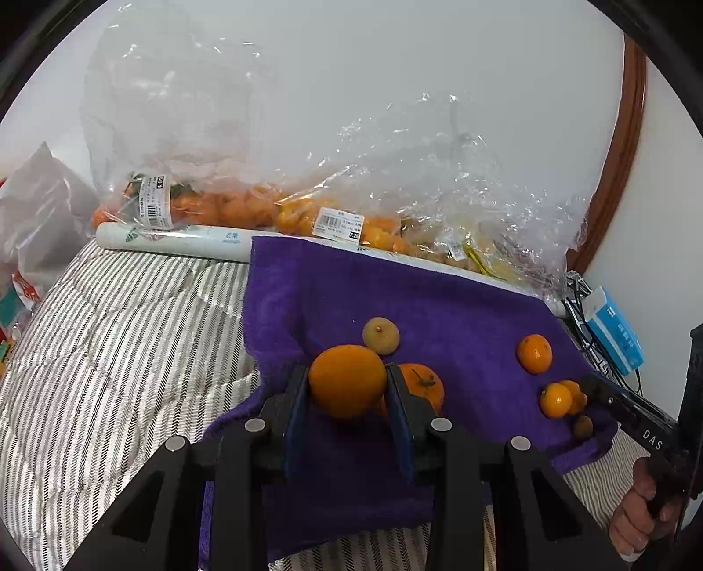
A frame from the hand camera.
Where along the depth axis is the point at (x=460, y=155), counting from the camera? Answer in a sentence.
The point at (x=460, y=155) lies at roughly 13.1in from the camera.
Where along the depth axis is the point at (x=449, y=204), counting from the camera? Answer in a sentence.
The point at (x=449, y=204) lies at roughly 13.2in from the camera.
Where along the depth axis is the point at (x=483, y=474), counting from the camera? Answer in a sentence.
The point at (x=483, y=474) lies at roughly 2.5in from the camera.
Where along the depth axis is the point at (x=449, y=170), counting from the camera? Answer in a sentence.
The point at (x=449, y=170) lies at roughly 12.9in from the camera.
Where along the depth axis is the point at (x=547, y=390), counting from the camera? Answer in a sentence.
The point at (x=547, y=390) lies at roughly 7.5in from the camera.
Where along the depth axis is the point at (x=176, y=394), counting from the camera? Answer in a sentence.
The point at (x=176, y=394) lies at roughly 5.5in from the camera.
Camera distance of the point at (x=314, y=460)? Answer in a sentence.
Along the camera's viewing axis, the point at (x=314, y=460) is 4.6in out.
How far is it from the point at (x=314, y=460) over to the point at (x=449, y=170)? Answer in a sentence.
The distance of the point at (x=314, y=460) from the point at (x=449, y=170) is about 14.8in.
